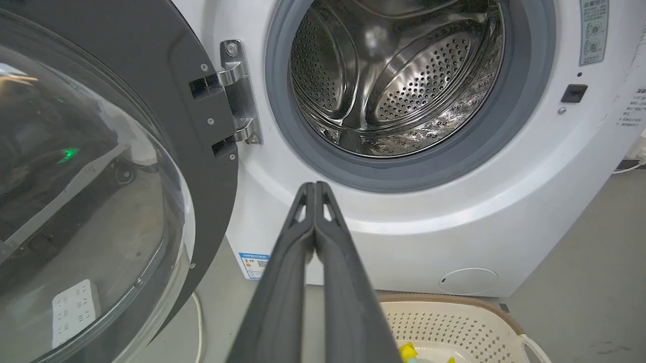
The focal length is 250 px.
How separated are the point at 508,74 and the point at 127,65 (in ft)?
1.373

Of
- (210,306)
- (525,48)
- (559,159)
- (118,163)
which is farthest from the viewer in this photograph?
(210,306)

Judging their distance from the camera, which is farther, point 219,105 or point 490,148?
point 490,148

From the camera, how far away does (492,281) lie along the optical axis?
0.494 meters

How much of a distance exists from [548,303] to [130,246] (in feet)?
2.686

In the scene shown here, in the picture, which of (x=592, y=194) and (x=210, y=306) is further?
(x=210, y=306)

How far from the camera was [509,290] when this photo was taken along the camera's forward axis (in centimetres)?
50.8

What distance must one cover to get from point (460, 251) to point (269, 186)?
1.194ft

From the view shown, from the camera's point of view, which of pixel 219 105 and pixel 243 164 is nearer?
pixel 219 105

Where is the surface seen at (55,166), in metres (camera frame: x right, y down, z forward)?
(-0.212, -0.006, 0.192)

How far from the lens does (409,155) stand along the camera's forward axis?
448 mm

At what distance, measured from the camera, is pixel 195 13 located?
0.266 metres

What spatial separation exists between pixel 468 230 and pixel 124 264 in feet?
1.600

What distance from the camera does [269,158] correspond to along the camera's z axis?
396mm

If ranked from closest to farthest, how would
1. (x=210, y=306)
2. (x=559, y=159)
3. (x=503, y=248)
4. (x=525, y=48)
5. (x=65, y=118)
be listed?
1. (x=65, y=118)
2. (x=525, y=48)
3. (x=559, y=159)
4. (x=503, y=248)
5. (x=210, y=306)

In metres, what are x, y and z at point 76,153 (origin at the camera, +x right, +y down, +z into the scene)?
(-0.199, -0.017, 0.198)

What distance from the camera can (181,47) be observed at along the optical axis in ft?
0.766

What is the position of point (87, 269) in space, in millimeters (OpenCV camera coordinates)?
(-234, 98, 243)

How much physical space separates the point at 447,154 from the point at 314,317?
44.2 cm

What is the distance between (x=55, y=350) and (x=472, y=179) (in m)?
0.549

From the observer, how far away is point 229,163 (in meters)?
0.323

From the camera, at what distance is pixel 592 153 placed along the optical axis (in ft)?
0.980

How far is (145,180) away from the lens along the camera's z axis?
244 millimetres
